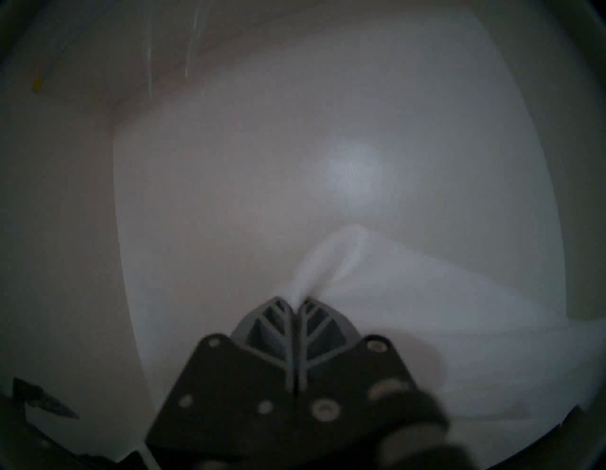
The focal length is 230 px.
**Give the range difference of point (123, 74) relative to point (388, 131). A rough figure will do. Say it as you would aloud.**
ninety-two millimetres

**Figure out whether point (496, 51) or point (297, 14) is nearer the camera.**
point (496, 51)

**Point (482, 163) or point (301, 15), which one's closer?**
point (482, 163)

**Q: distance between point (297, 14) and point (301, 15)? A rough figure will do. Say it as you would aloud.**
thirteen millimetres

